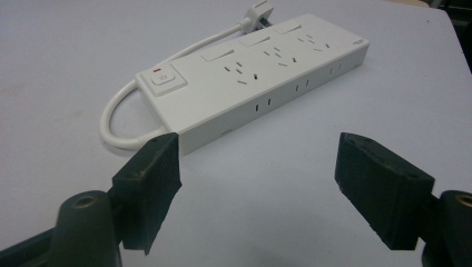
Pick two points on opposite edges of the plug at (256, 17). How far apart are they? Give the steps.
Physical size ≈ 2.5 cm
Opposite edges: (247, 13), (266, 22)
Apparent size = √((266 - 247)² + (22 - 13)²) = 21 px
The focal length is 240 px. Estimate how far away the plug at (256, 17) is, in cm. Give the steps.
Distance = focal length × physical size / apparent size = 240 × 2.5 / 21 = 28.6 cm
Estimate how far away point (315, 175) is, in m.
0.166
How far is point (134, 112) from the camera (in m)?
0.211
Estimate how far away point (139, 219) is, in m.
0.069
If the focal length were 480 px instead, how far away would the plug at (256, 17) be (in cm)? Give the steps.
Distance = focal length × physical size / apparent size = 480 × 2.5 / 21 = 57.1 cm
